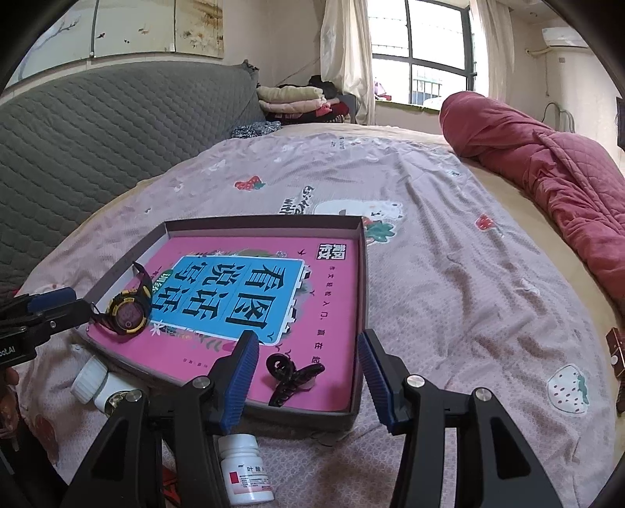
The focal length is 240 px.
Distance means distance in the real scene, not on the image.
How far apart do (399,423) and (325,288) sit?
6.53 inches

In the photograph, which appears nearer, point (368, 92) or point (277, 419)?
point (277, 419)

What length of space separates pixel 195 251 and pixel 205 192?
25.9cm

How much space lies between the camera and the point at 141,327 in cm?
18.6

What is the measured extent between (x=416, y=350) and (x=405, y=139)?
1098mm

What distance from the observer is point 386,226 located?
32.8cm

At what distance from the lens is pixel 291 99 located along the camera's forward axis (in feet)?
4.817

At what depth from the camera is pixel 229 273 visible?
0.251 m

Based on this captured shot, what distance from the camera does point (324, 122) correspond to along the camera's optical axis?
1.590 m

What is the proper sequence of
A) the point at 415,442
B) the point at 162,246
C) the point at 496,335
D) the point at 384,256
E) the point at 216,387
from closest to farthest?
1. the point at 415,442
2. the point at 216,387
3. the point at 496,335
4. the point at 384,256
5. the point at 162,246

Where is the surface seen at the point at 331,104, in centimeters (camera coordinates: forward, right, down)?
(185.9, 20.4, -160.8)

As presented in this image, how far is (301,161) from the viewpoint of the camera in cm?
58.1

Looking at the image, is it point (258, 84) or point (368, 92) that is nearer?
point (258, 84)

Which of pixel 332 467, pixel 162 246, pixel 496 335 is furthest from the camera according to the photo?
pixel 162 246

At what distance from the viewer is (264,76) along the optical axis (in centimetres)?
185.5

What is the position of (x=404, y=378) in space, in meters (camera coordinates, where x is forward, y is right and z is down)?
(0.076, 0.034, 0.038)

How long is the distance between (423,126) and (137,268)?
9.718 ft

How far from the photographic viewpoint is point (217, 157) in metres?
0.695

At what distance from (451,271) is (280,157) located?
560mm

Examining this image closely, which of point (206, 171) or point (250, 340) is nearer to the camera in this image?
point (250, 340)

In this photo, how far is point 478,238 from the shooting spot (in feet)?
0.933

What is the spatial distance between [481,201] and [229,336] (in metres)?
0.499

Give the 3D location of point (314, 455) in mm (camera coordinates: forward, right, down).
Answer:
(116, 3, 111)
